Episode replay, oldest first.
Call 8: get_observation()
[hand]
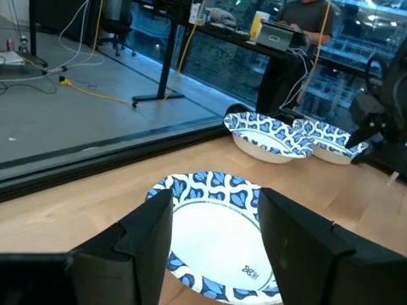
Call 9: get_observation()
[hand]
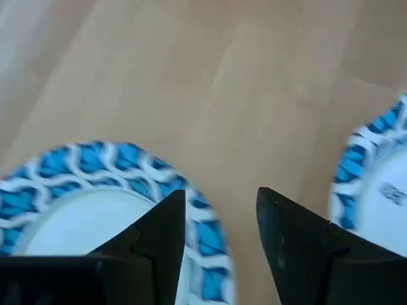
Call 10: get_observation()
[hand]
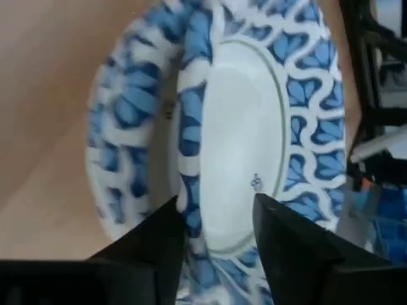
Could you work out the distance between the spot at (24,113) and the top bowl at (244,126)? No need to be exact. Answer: 13cm.
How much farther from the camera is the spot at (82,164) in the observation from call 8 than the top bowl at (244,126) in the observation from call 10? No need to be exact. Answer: 16cm.
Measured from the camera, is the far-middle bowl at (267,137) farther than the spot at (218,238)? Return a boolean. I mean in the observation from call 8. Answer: True
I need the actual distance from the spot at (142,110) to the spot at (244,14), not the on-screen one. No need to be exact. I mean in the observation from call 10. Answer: 8cm.
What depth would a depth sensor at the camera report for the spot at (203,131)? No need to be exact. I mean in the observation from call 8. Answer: 55cm.
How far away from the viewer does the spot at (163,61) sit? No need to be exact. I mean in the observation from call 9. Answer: 24cm.
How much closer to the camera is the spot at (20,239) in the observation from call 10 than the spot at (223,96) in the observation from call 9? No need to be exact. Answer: 9cm.
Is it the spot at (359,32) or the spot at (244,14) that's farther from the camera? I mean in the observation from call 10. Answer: The spot at (359,32).
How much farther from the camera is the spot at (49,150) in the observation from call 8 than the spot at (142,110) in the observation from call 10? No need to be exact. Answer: 160cm.
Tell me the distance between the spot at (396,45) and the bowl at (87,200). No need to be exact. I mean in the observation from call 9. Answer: 28cm.
